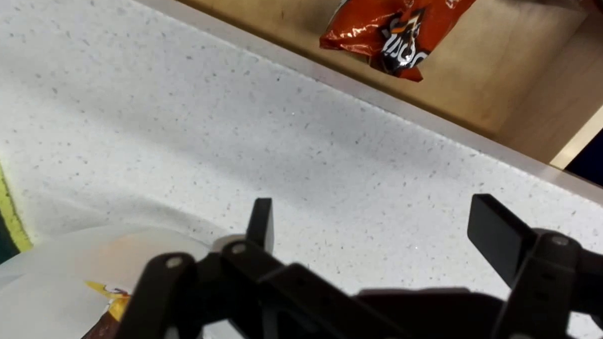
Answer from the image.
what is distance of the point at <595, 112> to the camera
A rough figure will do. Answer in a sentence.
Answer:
Relative to the camera, the point at <595, 112> sits at a depth of 256 mm.
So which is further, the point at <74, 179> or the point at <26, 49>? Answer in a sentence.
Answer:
Between the point at <74, 179> and the point at <26, 49>, the object deeper in the scene is the point at <74, 179>.
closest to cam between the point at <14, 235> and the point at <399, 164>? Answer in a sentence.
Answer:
From the camera's viewpoint, the closer of the point at <14, 235> and the point at <399, 164> is the point at <399, 164>.
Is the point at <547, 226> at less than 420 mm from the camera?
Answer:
yes
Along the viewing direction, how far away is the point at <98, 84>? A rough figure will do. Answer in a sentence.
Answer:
The z-distance from the camera to the point at <98, 84> is 227 mm.
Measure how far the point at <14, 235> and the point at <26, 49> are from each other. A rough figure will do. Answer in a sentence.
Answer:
The vector from the point at <14, 235> to the point at <26, 49> has a length of 156 mm.
